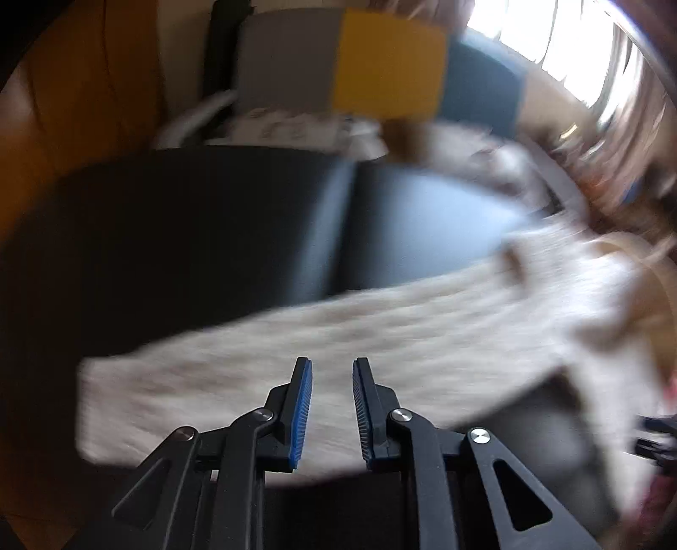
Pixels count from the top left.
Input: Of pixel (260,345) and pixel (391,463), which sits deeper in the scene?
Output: pixel (260,345)
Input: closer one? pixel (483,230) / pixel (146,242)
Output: pixel (146,242)
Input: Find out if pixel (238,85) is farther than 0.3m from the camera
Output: yes
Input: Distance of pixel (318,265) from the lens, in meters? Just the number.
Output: 0.203
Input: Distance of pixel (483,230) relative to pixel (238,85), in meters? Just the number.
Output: 0.950
